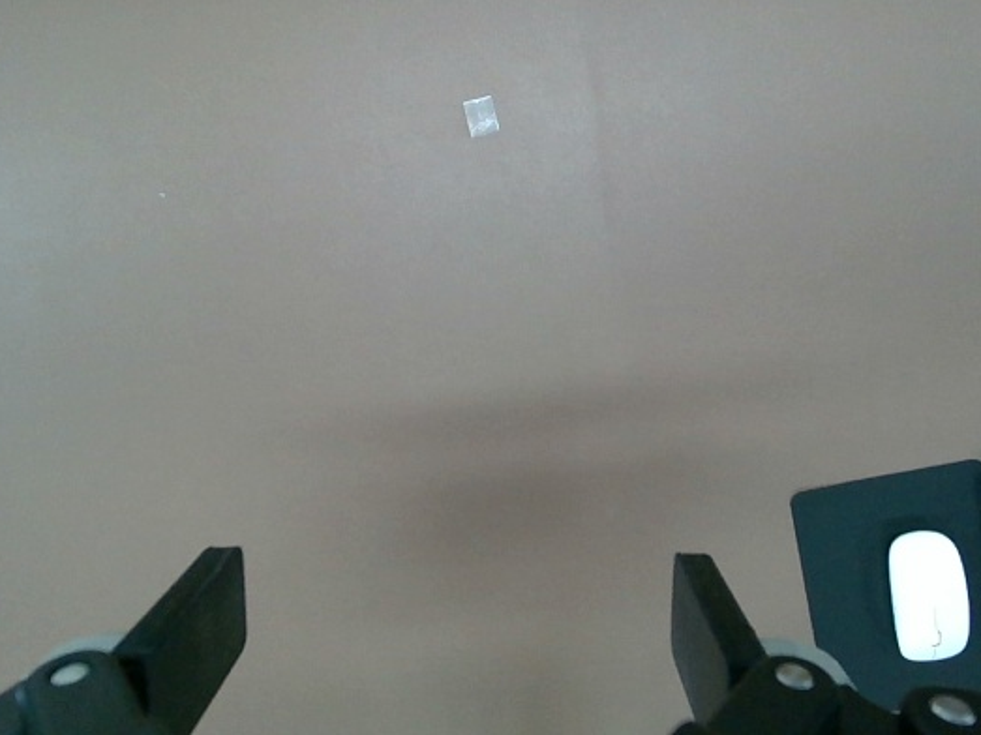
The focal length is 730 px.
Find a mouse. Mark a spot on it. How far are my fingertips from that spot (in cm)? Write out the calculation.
Where the fingertips would meet: pixel (461, 567), depth ≈ 16.4 cm
Mouse: pixel (927, 584), depth ≈ 59.1 cm
Forward = object depth - fingertip depth = 59.1 - 16.4 = 42.7 cm
Right of the fingertips ≈ 35.5 cm
Down from the fingertips ≈ 17.6 cm
Total distance = sqrt(forward^2 + right^2 + down^2) = sqrt(42.7^2 + 35.5^2 + 17.6^2) = 58.3 cm
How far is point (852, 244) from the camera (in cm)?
58.8
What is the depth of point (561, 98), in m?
0.590
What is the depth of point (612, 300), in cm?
60.2
